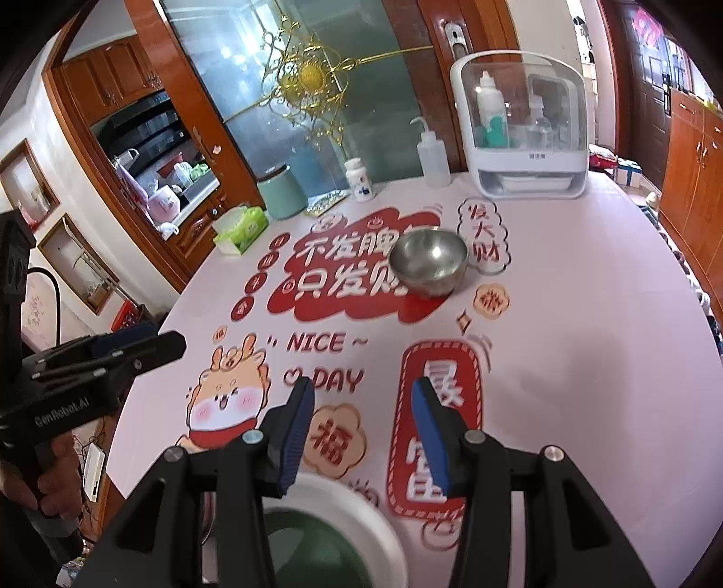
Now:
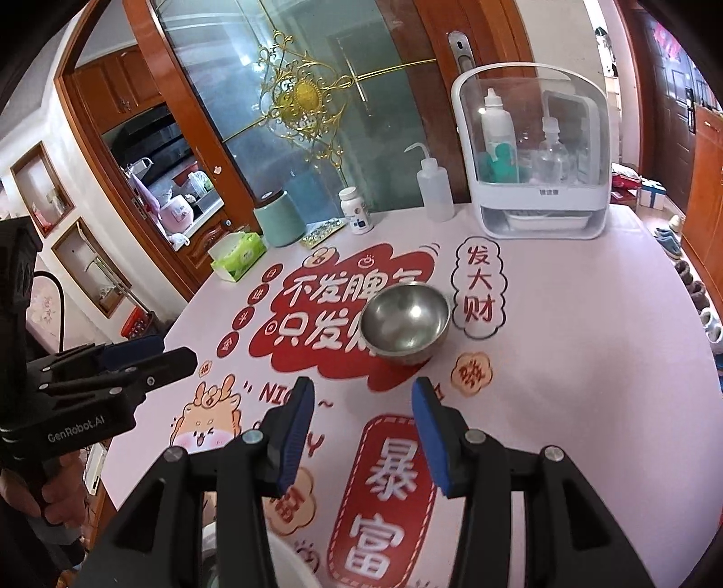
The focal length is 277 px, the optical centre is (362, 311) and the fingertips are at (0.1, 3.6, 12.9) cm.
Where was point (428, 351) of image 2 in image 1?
[452, 282]
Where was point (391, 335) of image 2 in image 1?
[417, 271]
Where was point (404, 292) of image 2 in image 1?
[424, 235]
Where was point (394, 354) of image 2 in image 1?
[425, 282]
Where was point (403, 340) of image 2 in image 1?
[430, 273]
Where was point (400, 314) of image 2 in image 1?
[424, 252]
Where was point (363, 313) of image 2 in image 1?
[390, 253]
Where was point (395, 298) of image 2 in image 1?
[419, 238]
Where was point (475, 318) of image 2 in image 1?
[484, 259]
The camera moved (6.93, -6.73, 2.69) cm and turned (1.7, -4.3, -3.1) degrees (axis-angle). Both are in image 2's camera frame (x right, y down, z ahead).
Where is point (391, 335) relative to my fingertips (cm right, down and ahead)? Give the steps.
Match in image 1: (417, 271)
Lens distortion: small
With the camera's turn undone = (417, 271) rotated by (-1.7, 4.3, 3.1) degrees = (441, 282)
Parallax in y = 282 - 335 = -53 px
Pixels from centre = 282 - 311 = -29 px
Depth = (focal length * move down - pixels from centre * move ahead) / parallax = (277 * (-6.73) - (-29) * 2.69) / (-53) = (-1864.21 - (-78.01)) / (-53) = -1786.2 / (-53) = 33.7 cm
Right of the camera = (x - centre x) * depth / focal length = (391 - 362) * 33.7 / 277 = 3.5 cm
Down from the camera = (y - centre y) * depth / focal length = (335 - 311) * 33.7 / 277 = 2.9 cm
From the fingertips = (right, down, depth) - fingertips = (3.5, 2.9, 33.7) - (0.1, 3.6, 12.9) = (3.4, -0.7, 20.8) cm
Is that point where the fingertips would close? no
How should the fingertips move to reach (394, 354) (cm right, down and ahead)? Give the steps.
Match in image 1: (425, 282)
Lens distortion: small
With the camera's turn undone = (425, 282) rotated by (-1.7, 4.3, 3.1) degrees = (448, 294)
Parallax in y = 294 - 354 = -60 px
Pixels from centre = 294 - 311 = -17 px
Depth = (focal length * move down - pixels from centre * move ahead) / parallax = (277 * (-6.73) - (-17) * 2.69) / (-60) = (-1864.21 - (-45.73)) / (-60) = -1818.48 / (-60) = 30.3 cm
Right of the camera = (x - centre x) * depth / focal length = (394 - 362) * 30.3 / 277 = 3.5 cm
Down from the camera = (y - centre y) * depth / focal length = (354 - 311) * 30.3 / 277 = 4.7 cm
From the fingertips = (right, down, depth) - fingertips = (3.5, 4.7, 30.3) - (0.1, 3.6, 12.9) = (3.4, 1.1, 17.4) cm
Is that point where the fingertips would close? no
